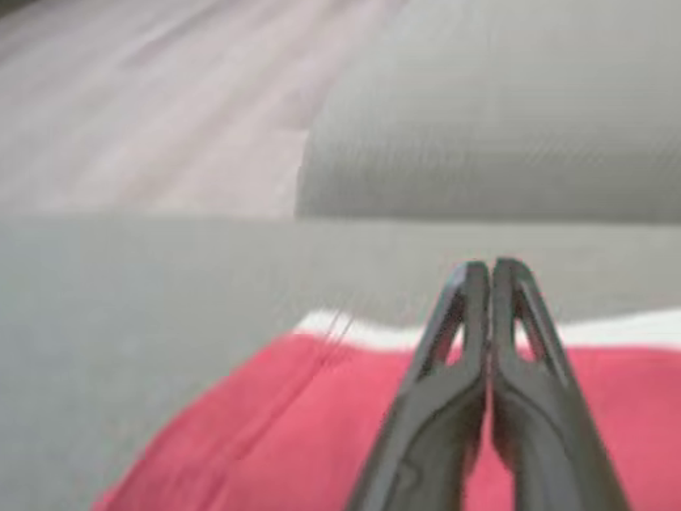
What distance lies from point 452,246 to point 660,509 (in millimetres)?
165

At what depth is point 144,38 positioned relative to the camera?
6.145ft

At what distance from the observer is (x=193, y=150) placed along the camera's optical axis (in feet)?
4.15

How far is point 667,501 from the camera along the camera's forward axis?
4.93 inches

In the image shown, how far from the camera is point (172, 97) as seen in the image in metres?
1.49

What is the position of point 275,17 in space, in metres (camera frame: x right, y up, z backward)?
(-0.172, 0.649, -1.808)

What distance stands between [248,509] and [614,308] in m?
0.14

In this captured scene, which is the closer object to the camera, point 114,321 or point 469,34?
point 114,321

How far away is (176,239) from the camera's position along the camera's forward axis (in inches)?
13.28

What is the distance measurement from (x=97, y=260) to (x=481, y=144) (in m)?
0.23

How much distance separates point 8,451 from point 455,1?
1.621 ft

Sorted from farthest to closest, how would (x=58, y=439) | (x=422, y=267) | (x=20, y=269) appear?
(x=20, y=269) → (x=422, y=267) → (x=58, y=439)

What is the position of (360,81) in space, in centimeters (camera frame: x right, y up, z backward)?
(1.6, 13.6, -50.7)

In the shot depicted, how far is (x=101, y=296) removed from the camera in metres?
0.30

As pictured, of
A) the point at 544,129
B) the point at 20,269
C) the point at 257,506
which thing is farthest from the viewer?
the point at 544,129

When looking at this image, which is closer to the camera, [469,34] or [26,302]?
[26,302]

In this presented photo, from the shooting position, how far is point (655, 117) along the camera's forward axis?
14.84 inches

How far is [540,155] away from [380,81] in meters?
0.15

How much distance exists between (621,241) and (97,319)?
21.9 cm

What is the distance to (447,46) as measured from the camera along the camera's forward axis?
1.637 ft

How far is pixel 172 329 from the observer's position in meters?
0.27

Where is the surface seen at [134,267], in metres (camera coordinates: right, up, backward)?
(-0.091, -0.005, -0.320)

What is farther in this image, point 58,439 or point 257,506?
point 58,439
